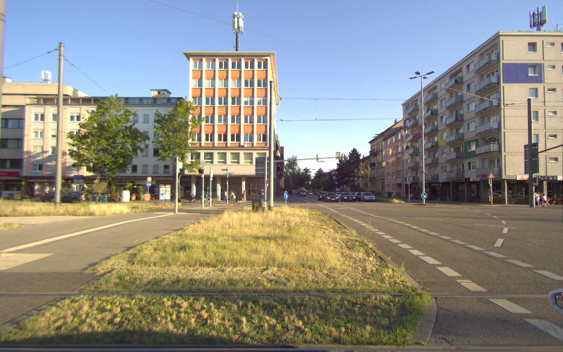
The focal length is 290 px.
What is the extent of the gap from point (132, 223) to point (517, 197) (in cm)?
5029

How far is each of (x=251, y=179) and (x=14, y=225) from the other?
138 ft

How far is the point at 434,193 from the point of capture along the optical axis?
180 ft

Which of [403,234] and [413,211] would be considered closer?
[403,234]

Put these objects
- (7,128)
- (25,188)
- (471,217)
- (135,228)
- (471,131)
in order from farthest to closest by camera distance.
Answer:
(7,128), (25,188), (471,131), (471,217), (135,228)

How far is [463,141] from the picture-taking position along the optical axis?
43494 mm

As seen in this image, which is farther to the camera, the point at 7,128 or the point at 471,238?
the point at 7,128

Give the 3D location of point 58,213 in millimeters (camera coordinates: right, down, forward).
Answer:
(-10864, 1653, 13942)

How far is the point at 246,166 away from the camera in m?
45.1

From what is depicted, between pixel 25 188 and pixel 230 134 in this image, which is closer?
pixel 230 134

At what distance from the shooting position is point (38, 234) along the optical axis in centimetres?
843

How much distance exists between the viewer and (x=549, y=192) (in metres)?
38.9

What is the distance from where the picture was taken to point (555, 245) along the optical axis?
7377 mm

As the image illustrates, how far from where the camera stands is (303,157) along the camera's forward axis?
37.5 meters

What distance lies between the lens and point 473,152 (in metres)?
41.3

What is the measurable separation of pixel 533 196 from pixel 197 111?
149 ft

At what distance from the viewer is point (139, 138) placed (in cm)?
4452

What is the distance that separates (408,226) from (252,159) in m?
36.3

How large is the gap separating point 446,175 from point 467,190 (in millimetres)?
4276

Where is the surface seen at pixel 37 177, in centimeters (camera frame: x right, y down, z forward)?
(-4417, -5, 5192)

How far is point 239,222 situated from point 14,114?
7218 centimetres

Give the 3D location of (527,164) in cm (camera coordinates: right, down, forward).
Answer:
(2717, -142, 3210)

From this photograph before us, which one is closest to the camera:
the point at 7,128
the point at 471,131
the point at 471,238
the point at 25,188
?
the point at 471,238
